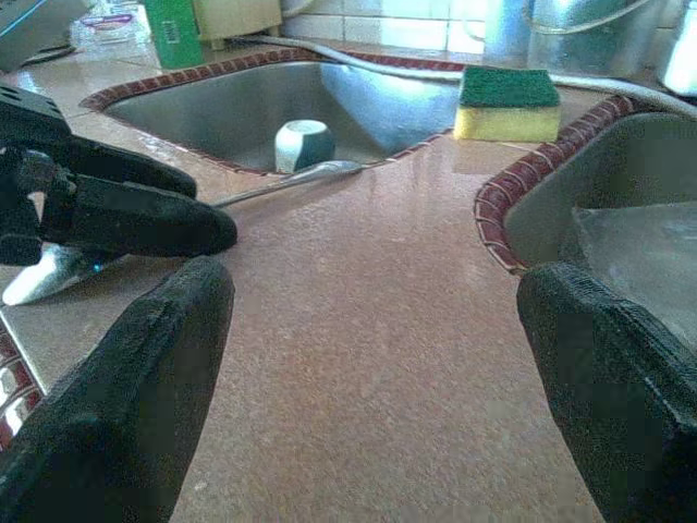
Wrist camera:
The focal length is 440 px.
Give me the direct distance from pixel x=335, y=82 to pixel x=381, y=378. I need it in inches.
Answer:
22
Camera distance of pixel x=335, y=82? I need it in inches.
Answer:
25
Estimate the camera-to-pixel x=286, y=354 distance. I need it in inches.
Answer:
6
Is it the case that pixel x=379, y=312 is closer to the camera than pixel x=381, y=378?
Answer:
no
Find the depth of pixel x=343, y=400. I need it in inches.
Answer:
5
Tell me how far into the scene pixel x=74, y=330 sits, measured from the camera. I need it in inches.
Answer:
7
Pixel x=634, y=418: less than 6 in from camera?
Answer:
yes
